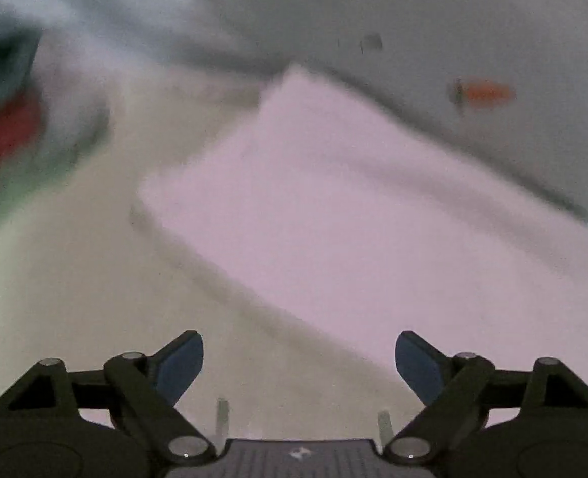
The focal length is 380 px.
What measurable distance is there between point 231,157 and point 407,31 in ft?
0.62

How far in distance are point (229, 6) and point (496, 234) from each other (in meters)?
0.34

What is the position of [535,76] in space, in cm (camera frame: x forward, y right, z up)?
(25.6, 20.9, 14.3)

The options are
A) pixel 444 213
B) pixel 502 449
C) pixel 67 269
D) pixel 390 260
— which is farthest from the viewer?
pixel 444 213

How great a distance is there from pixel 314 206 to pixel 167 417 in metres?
0.24

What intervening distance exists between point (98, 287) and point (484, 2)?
35.6 cm

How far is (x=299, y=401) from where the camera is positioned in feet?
0.64

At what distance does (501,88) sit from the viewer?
27.8cm

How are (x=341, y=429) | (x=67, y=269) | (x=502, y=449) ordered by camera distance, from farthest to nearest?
(x=67, y=269) → (x=341, y=429) → (x=502, y=449)

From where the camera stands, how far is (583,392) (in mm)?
67

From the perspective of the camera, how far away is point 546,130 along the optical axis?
28.8 cm

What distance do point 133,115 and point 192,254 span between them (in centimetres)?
18.4

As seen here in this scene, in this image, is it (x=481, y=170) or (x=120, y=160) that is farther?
(x=481, y=170)

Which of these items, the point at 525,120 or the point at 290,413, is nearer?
the point at 290,413

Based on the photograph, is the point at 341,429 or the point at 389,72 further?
the point at 389,72

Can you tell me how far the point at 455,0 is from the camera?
9.41 inches

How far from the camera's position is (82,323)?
0.20 m

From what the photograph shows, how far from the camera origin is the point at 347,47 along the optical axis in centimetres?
31.0

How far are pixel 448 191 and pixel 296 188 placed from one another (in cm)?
15.6

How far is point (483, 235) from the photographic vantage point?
0.32 metres

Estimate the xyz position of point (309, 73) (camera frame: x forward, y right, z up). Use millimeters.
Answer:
(347, 15, 163)

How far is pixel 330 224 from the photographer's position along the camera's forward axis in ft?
0.95

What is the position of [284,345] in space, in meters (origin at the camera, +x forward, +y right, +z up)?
(0.217, -0.006, -0.063)
